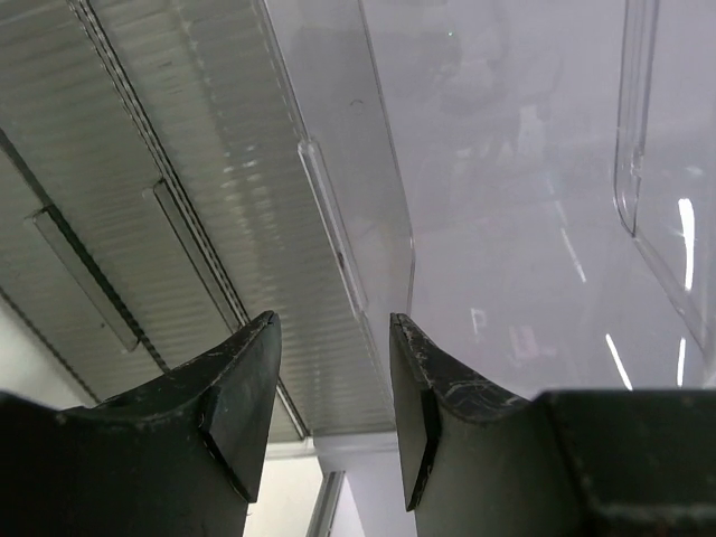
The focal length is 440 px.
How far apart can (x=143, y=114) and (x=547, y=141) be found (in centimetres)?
24.0

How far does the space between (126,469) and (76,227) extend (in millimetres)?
139

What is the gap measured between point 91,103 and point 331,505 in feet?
1.786

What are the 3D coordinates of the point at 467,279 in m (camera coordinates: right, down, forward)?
(0.088, 0.005, 0.330)

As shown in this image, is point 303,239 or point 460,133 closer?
point 303,239

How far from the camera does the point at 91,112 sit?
0.136 meters

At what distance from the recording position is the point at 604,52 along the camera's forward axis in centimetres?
25.0

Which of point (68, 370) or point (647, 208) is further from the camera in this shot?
point (647, 208)

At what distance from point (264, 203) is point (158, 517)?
0.346 feet

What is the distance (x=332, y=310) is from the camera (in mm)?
177

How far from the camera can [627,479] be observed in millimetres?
30

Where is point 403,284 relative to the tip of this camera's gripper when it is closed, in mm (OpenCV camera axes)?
(46, -8, 181)

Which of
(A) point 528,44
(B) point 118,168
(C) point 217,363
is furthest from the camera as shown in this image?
(A) point 528,44

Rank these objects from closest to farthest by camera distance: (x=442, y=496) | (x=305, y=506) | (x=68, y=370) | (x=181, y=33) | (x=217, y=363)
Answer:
(x=442, y=496)
(x=217, y=363)
(x=181, y=33)
(x=68, y=370)
(x=305, y=506)

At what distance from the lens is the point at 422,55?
0.262m

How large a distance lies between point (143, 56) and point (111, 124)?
25 mm

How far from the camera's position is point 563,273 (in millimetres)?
315

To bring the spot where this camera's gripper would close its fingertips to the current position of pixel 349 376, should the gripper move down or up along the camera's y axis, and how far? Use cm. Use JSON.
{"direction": "down", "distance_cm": 3.0}

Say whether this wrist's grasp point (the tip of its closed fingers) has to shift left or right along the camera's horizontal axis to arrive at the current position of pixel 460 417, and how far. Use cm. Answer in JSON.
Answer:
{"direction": "right", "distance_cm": 2.1}

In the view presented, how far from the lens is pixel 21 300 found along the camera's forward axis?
19.2 cm

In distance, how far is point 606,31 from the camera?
24.5 centimetres

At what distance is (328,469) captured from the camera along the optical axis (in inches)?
23.20

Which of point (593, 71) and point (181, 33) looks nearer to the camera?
point (181, 33)

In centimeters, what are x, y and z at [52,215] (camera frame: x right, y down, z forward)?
(-11.2, -2.2, 16.3)

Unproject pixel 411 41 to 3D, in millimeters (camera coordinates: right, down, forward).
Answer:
(37, -138, 260)

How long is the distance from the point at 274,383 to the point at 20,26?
0.428 feet

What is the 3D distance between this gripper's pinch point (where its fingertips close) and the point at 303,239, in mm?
32
